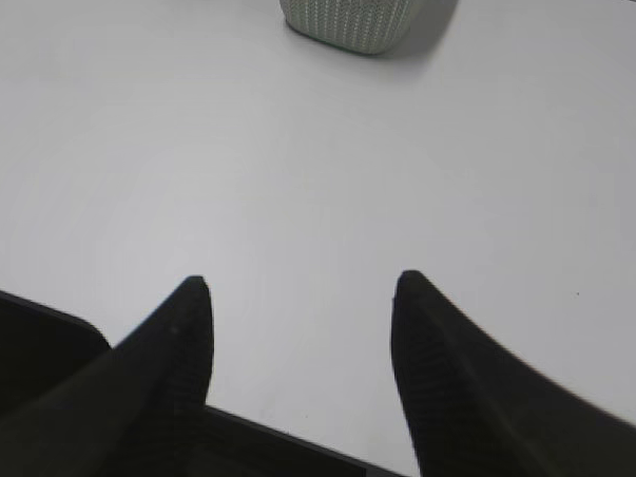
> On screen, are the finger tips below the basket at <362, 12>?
Yes.
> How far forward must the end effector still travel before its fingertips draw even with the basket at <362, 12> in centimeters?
The basket at <362, 12> is 39.5cm ahead.
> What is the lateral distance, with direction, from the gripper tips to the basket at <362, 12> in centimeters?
It's 5.8cm to the right.
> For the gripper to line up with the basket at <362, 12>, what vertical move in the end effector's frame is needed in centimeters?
Approximately 3.7cm up.
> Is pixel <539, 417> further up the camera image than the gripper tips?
No.
